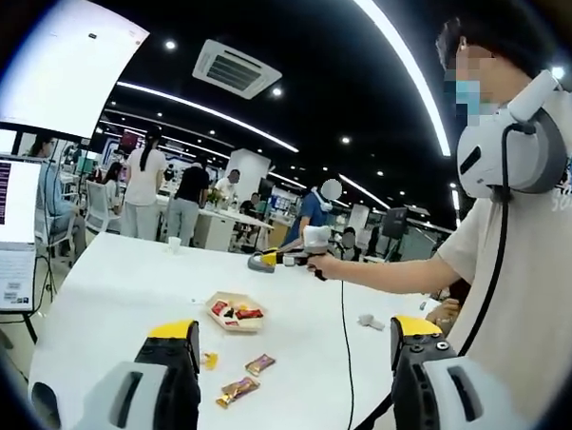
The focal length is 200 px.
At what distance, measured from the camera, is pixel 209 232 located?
2887mm

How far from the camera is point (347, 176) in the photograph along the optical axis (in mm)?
5510

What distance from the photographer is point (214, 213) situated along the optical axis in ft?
9.91

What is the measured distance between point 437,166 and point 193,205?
4.27 m

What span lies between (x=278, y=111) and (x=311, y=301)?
3384 millimetres

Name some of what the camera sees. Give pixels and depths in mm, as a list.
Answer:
- bench (123, 287): 466 mm
- snack tray (234, 311): 601 mm

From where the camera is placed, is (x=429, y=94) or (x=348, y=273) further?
(x=429, y=94)

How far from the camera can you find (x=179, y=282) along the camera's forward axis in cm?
67.2

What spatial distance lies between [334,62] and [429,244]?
553.9cm

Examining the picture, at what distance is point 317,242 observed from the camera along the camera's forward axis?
1.717ft

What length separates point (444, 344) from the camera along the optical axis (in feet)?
0.18

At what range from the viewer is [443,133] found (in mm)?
1709

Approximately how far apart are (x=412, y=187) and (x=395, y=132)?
2513 millimetres

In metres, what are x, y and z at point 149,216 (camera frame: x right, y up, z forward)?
(-1.369, 0.007, 1.686)

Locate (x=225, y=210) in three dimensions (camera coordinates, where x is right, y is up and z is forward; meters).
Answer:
(-1.175, 0.091, 3.804)

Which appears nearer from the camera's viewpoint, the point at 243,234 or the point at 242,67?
the point at 242,67

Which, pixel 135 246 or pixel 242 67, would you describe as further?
pixel 242 67

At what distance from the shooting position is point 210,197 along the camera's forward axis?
3.32 meters
